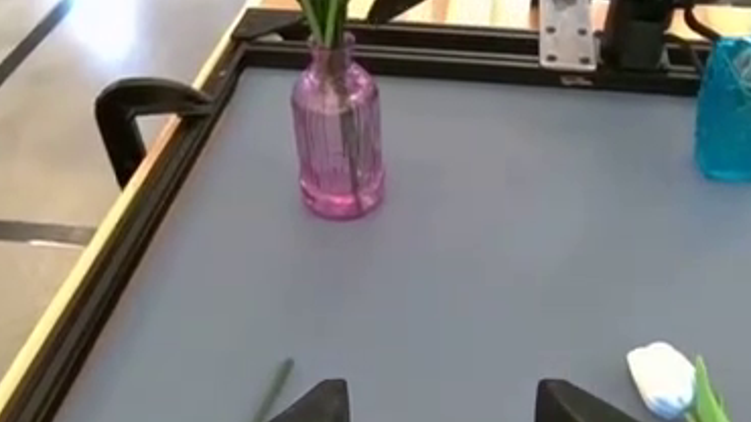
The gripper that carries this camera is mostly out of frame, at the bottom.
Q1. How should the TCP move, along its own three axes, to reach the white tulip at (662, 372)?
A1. 146 millimetres to the right, 109 millimetres down and 236 millimetres forward

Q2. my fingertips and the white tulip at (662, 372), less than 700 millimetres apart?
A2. yes

